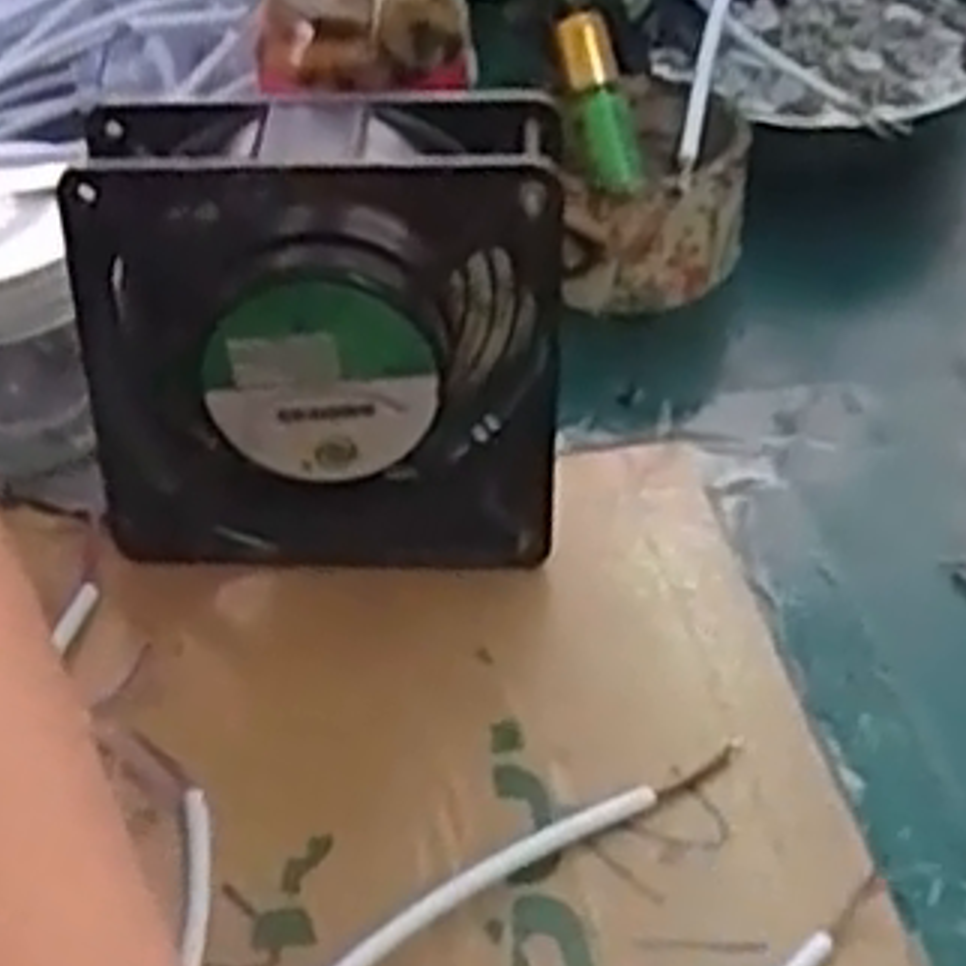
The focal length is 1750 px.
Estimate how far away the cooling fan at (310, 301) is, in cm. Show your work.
Edges: (75, 329), (561, 329)
Actual size ≈ 12.8 cm
Apparent size = 561 − 75 = 486 px
Depth = focal length × actual size ÷ apparent size = 1750 × 12.8 ÷ 486 = 46.1 cm
